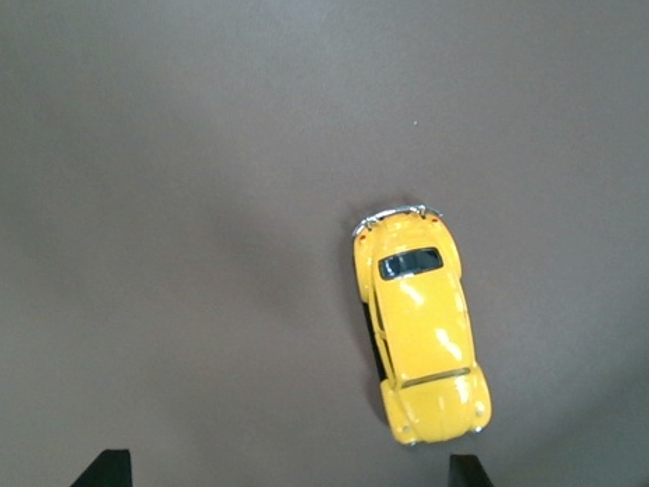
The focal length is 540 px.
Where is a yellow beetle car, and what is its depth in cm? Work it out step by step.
Location: (434, 386)
Opposite edges: (395, 209), (445, 440)
Span in pixels = √((445 − 395)² + (440 − 209)²) = 236 px
Actual span ≈ 10.6 cm
Distance from the camera = focal length × actual span ÷ span in pixels = 540 × 10.6 ÷ 236 = 24.3 cm
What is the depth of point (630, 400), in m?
0.261
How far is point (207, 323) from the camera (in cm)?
25.8
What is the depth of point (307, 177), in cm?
25.1
